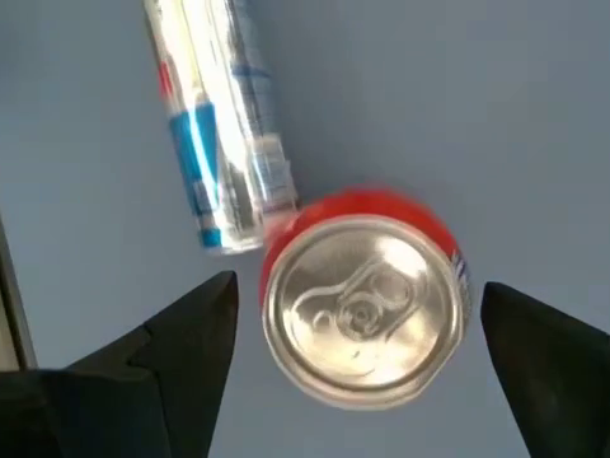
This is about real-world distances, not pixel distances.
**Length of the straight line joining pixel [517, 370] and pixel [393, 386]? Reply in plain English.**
Just about 1.1 inches.

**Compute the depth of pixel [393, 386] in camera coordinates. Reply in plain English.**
Pixel [393, 386] sits about 3.5 inches away.

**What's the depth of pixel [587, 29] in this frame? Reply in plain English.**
Pixel [587, 29] sits about 7.2 inches away.

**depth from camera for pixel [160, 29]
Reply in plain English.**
The camera is 6.6 inches from pixel [160, 29].

